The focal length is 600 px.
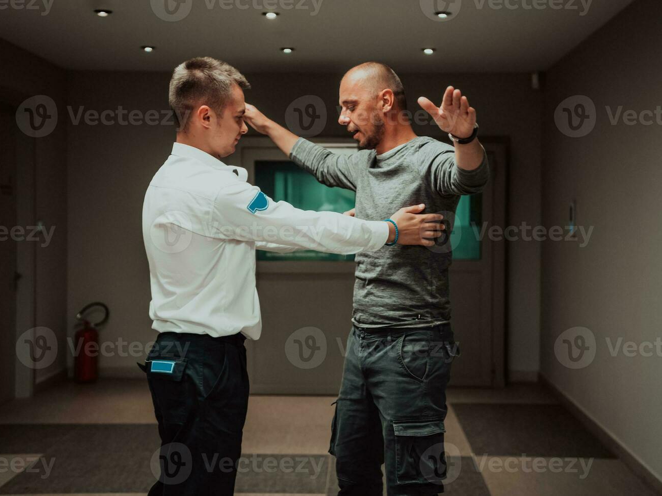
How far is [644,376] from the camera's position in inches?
113

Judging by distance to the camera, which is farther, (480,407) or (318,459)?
(480,407)

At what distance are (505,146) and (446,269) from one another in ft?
10.4

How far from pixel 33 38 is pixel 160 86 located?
1.08m

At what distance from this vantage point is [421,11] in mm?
3244

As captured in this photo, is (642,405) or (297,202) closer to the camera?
(642,405)

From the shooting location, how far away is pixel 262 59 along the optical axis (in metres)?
4.33

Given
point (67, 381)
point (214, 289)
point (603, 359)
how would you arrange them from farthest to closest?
point (67, 381), point (603, 359), point (214, 289)

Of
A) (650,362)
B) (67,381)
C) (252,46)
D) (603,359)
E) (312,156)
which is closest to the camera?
(312,156)

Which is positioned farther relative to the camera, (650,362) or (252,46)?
(252,46)

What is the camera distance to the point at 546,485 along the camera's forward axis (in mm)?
2818

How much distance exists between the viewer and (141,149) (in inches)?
189

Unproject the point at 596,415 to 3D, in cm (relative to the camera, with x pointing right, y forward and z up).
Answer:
(157, 353, -99)

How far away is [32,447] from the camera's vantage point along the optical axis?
10.8 feet

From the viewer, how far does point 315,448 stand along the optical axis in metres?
3.32

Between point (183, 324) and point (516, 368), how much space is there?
12.7 ft

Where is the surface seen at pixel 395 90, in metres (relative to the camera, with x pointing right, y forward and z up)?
(0.19, 1.74, 0.46)

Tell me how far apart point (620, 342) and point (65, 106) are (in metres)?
4.29

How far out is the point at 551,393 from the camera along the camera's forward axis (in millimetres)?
4392

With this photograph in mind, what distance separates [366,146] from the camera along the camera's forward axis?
1.77 metres

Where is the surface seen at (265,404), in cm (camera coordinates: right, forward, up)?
(-47, 426, -110)

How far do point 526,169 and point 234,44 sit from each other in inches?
95.4

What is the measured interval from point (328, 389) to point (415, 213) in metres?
3.15
